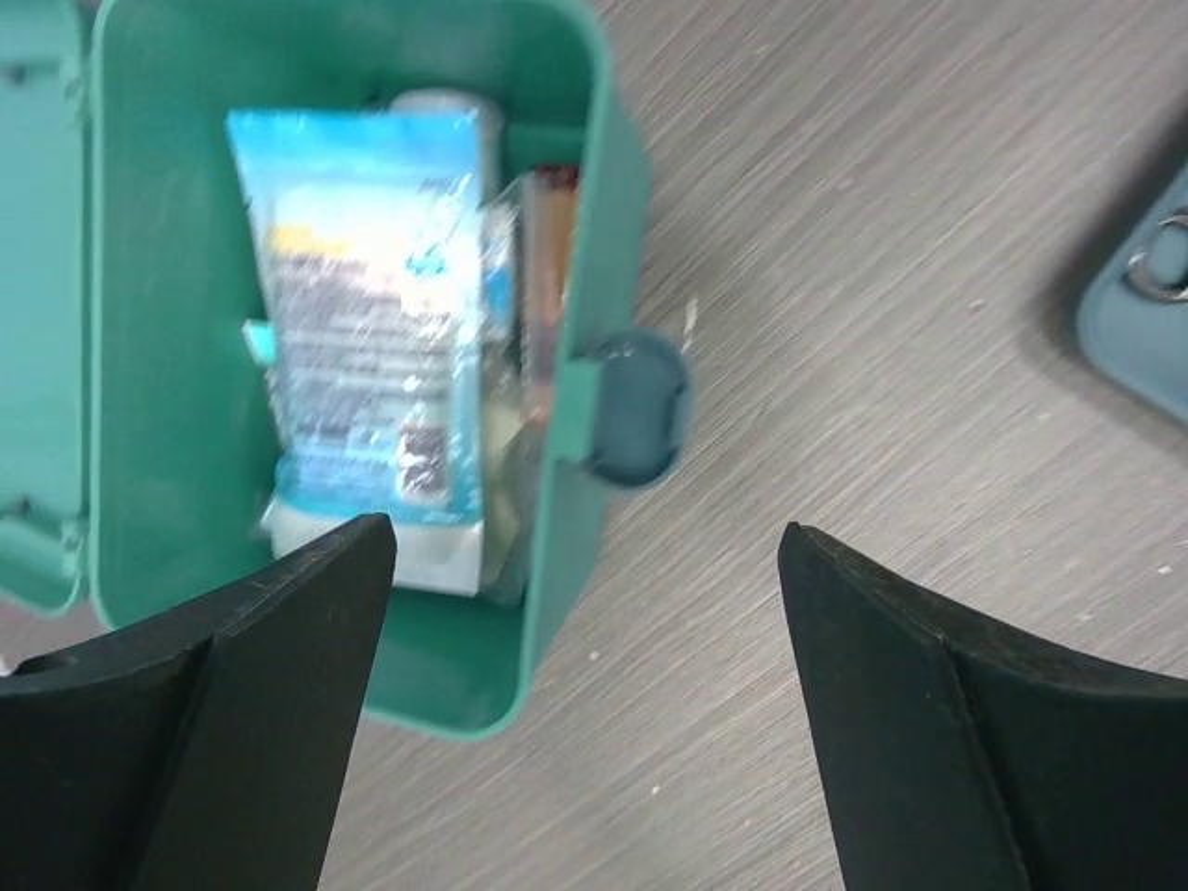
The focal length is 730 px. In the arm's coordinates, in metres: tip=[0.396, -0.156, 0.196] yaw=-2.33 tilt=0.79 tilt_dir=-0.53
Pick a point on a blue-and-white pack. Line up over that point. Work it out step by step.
Blue-and-white pack: pixel (362, 325)
Where the gripper would land: (638, 478)
Offset right in the picture ≈ -0.108 m
Offset up in the picture ≈ 0.047 m
Picture right, in the arm's axes = (cos(yaw), sin(yaw)) = (cos(-2.33), sin(-2.33)) = (-0.688, -0.725)
Picture up, in the arm's axes = (-sin(yaw), cos(yaw)) = (0.725, -0.688)
Move = offset right · picture right + offset up · picture up = -0.108 · (-0.688, -0.725) + 0.047 · (0.725, -0.688) = (0.108, 0.046) m
New position = tip + move = (0.396, -0.156) + (0.108, 0.046) = (0.504, -0.110) m
Distance to move = √(0.108² + 0.046²) = 0.117 m
Lined up before moving (within 0.02 m)? 0.117 ≥ 0.02, so no
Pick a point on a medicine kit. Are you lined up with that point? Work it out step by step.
Medicine kit: pixel (167, 464)
Where the gripper would land: (638, 478)
Offset right in the picture ≈ -0.177 m
Offset up in the picture ≈ -0.005 m
Picture right, in the arm's axes = (cos(yaw), sin(yaw)) = (cos(-2.33), sin(-2.33)) = (-0.688, -0.725)
Picture up, in the arm's axes = (-sin(yaw), cos(yaw)) = (0.725, -0.688)
Move = offset right · picture right + offset up · picture up = -0.177 · (-0.688, -0.725) + (-0.005) · (0.725, -0.688) = (0.118, 0.132) m
New position = tip + move = (0.396, -0.156) + (0.118, 0.132) = (0.514, -0.024) m
Distance to move = √(0.118² + 0.132²) = 0.177 m
Lined up (within 0.02 m)? 0.177 ≥ 0.02, so no
